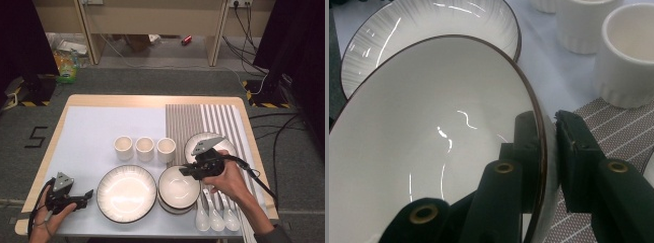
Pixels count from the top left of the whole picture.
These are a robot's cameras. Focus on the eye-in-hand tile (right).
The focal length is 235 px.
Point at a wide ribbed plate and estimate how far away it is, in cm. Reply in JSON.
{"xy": [430, 29], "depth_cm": 28.0}
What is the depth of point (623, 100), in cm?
20.4
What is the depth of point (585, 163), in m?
0.072
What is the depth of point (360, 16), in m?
0.323
